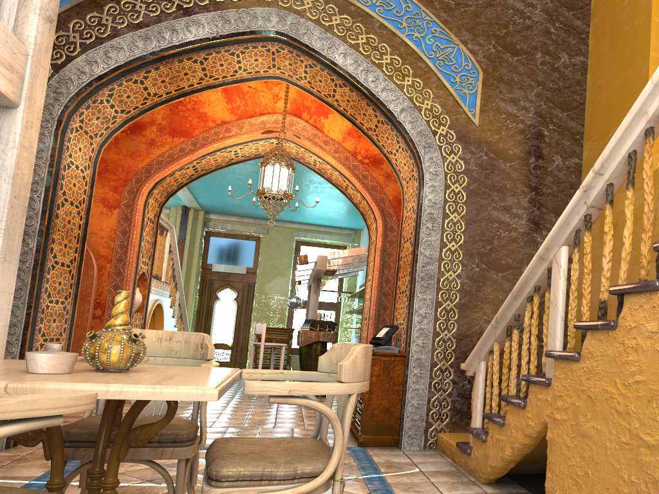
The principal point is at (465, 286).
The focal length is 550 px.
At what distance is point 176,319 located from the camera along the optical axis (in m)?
12.2

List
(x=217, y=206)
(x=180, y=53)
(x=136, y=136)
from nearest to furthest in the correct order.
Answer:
(x=180, y=53), (x=136, y=136), (x=217, y=206)

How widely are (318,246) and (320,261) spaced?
7.18m

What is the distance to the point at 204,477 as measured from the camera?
90.0 inches

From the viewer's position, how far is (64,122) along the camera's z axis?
5.30m

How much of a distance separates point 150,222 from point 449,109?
5.50m

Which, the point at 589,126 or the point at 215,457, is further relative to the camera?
the point at 589,126

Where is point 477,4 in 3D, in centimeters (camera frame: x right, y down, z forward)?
(14, -344, 668)

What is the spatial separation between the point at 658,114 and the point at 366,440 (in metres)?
4.49

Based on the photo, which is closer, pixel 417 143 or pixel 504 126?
pixel 417 143

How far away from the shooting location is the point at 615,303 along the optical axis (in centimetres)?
593

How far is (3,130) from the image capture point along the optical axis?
10.9 ft

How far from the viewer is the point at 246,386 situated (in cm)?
216

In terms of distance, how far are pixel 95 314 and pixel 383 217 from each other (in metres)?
4.49

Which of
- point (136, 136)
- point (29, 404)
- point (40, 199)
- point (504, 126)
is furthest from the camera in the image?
point (136, 136)

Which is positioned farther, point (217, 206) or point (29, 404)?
point (217, 206)

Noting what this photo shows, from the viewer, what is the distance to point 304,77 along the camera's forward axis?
6.69 meters

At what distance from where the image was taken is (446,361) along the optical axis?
6.24 metres

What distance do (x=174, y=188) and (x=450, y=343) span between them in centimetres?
605

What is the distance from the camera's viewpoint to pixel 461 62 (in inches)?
258

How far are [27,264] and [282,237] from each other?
11470 mm

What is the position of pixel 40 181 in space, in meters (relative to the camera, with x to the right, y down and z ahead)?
(-3.92, -0.97, 5.09)

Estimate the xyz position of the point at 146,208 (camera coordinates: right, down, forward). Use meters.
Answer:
(-4.91, -1.20, 8.51)
